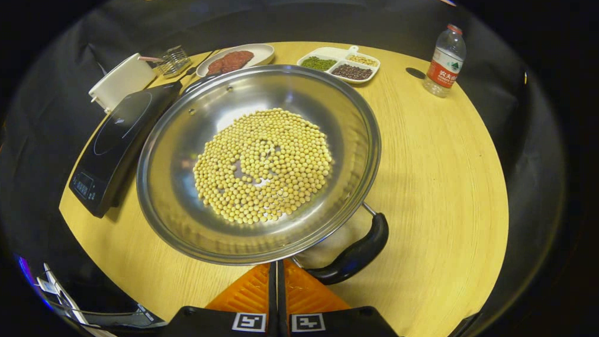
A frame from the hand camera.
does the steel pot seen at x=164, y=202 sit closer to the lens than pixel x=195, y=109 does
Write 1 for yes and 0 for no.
1
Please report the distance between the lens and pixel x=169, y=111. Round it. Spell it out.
twenty centimetres
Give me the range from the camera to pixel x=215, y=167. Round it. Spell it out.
twenty-two centimetres
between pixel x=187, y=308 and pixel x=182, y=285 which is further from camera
pixel x=182, y=285
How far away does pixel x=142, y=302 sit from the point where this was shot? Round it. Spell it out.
thirteen centimetres
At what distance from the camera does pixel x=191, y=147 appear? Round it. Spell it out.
twenty-three centimetres
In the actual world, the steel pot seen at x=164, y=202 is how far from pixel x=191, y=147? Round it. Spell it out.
ten centimetres
